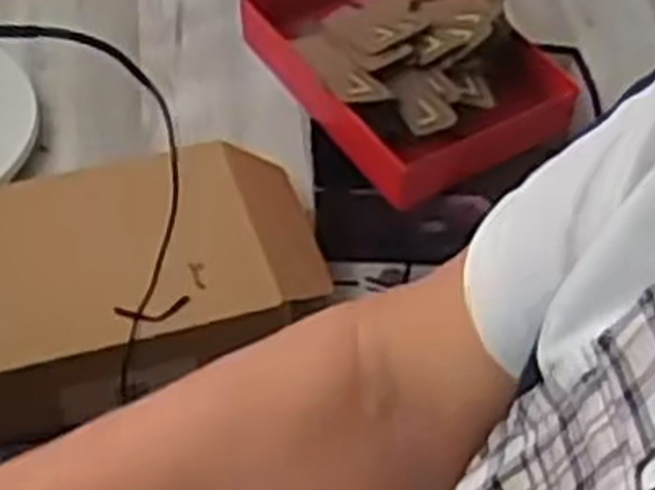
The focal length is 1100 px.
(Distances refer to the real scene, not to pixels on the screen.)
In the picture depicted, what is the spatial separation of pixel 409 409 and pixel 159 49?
46.57 inches

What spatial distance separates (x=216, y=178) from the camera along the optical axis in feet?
4.15

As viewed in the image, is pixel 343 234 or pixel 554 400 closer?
pixel 554 400

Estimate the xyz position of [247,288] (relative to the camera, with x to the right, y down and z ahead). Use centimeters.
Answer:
(-8.6, 4.7, 117.9)

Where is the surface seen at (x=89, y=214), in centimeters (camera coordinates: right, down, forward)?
(-27.5, -3.4, 126.6)

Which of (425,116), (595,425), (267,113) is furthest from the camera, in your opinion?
(267,113)

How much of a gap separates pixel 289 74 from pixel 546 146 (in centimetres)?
31.1

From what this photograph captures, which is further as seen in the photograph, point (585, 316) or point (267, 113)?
point (267, 113)

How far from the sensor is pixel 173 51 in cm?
152.0

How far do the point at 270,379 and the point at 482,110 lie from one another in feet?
2.80

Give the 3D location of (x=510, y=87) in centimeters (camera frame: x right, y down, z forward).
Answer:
(20.6, -17.6, 127.1)

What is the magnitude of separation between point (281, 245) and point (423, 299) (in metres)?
0.85

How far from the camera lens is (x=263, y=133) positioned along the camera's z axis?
1.52 m

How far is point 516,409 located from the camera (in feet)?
1.09

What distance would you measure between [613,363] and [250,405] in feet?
0.49

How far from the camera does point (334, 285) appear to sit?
4.075ft

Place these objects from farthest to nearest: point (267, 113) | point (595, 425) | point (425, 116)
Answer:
point (267, 113) → point (425, 116) → point (595, 425)

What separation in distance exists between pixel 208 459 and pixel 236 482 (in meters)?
0.01

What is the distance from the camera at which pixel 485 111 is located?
1212 millimetres

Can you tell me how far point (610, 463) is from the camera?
28.7 centimetres

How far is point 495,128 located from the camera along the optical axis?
117.5 cm

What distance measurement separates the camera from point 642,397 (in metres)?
0.28
